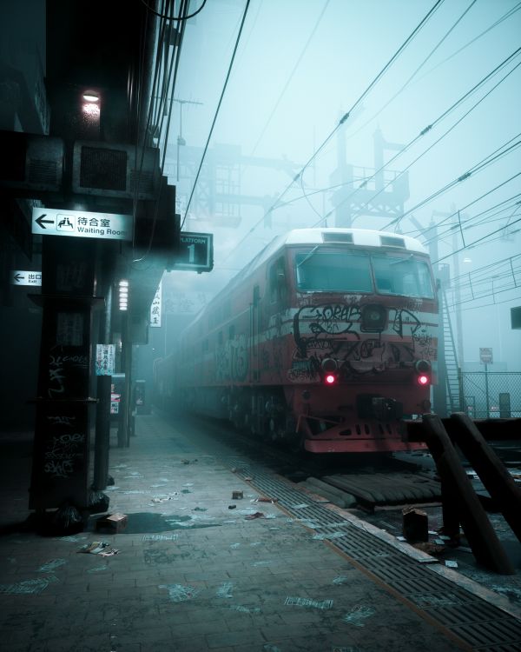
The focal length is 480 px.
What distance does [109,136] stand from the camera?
269 inches

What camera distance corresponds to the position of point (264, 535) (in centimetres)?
504

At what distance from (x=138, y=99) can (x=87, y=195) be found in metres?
1.28

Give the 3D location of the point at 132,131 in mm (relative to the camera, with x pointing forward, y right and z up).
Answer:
(6793, -1810, 2742)

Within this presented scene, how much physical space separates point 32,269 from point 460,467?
16.3 metres

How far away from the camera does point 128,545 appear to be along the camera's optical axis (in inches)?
187

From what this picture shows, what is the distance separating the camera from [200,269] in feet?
29.4

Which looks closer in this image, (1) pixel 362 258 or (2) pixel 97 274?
(2) pixel 97 274

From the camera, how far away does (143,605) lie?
339 cm

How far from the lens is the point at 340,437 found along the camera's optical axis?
8.21 metres

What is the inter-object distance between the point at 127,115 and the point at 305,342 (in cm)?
442

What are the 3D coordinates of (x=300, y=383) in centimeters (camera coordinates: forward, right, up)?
(822, 69, -99)

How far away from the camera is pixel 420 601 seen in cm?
349

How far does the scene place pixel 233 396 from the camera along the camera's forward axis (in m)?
13.7

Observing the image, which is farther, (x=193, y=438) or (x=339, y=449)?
(x=193, y=438)

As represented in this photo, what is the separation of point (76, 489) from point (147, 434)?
11.2 metres

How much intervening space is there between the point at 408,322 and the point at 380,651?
6.61m

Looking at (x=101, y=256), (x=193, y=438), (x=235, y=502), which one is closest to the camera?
(x=235, y=502)

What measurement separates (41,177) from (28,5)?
1300 centimetres

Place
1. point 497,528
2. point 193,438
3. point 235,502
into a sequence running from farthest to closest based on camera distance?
point 193,438
point 235,502
point 497,528

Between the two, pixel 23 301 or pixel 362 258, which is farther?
pixel 23 301

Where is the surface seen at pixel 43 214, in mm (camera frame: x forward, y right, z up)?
(5516, -2485, 1280)

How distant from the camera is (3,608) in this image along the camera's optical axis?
3.35 m
